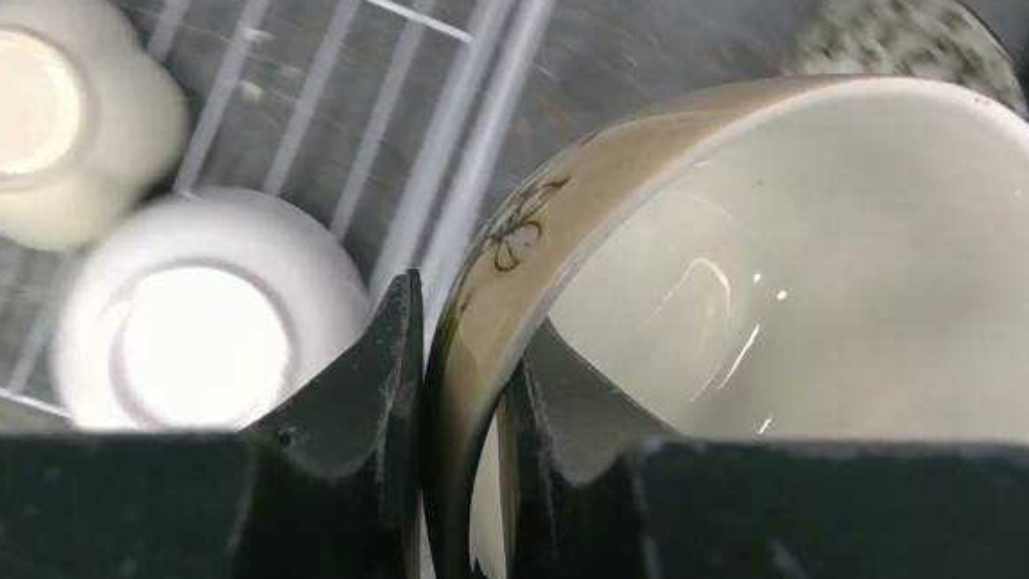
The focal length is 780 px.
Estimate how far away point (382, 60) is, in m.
0.334
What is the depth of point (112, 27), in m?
0.271
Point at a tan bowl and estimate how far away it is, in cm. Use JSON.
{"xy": [830, 257], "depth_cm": 15.8}
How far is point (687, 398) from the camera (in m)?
0.172
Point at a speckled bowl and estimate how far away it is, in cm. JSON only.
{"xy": [902, 33], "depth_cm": 33.6}
